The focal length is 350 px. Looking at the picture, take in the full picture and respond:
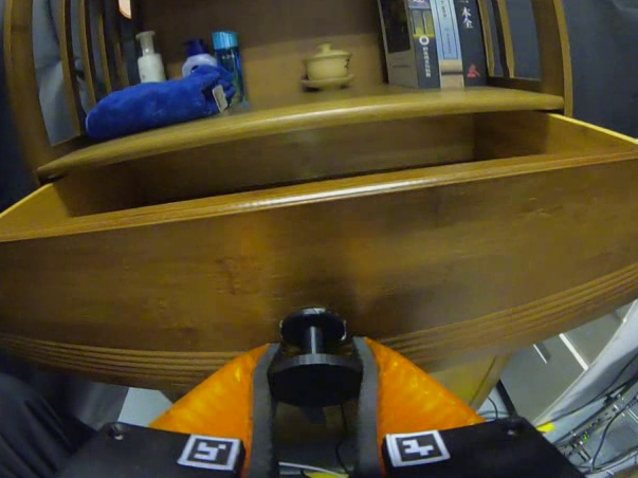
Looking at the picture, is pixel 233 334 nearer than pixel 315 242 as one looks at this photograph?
No

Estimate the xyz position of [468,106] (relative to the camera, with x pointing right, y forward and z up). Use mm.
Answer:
(130, 259, 129)

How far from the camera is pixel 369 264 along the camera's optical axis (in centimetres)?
13.9

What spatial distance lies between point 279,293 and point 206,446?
3.31 inches

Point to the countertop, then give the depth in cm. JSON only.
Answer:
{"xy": [298, 116], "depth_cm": 26.5}

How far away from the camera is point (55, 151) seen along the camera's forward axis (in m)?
0.302

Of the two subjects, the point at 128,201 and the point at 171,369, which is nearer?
the point at 171,369

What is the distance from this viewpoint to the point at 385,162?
1.391ft

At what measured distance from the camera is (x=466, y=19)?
1.096 ft

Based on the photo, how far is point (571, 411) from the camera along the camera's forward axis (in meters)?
0.562

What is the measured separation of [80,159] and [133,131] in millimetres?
108

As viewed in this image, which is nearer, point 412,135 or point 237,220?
point 237,220

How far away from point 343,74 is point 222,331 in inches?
18.93

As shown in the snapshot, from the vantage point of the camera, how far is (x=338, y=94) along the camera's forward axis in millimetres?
409

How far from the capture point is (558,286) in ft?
0.509

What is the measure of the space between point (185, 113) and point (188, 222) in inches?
11.69

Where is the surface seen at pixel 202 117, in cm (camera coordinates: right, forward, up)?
(-13.9, 37.0, 16.2)

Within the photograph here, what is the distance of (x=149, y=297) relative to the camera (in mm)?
144
